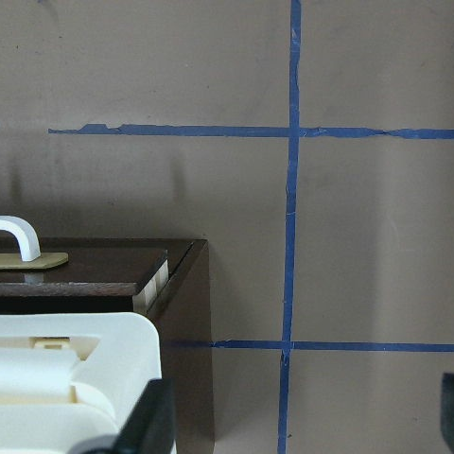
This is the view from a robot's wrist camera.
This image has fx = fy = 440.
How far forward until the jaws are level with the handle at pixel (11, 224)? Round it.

19 cm

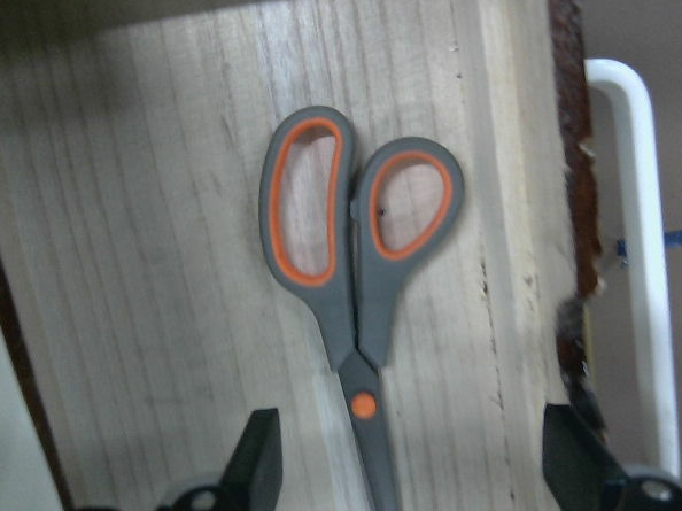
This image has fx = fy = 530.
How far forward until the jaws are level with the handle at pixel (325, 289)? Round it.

5 cm

